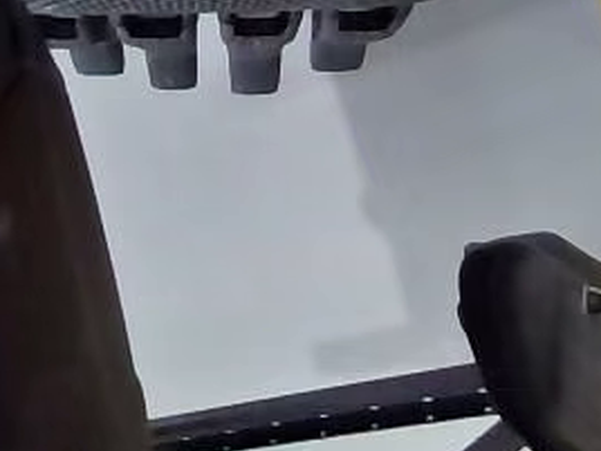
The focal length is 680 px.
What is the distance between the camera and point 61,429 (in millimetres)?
79

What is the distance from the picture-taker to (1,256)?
68 mm

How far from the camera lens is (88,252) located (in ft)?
0.268

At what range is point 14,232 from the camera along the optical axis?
0.229ft

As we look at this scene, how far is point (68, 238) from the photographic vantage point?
7.7 centimetres

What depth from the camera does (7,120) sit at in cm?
6.9

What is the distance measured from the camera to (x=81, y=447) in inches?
3.23

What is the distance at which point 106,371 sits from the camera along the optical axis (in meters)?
0.085
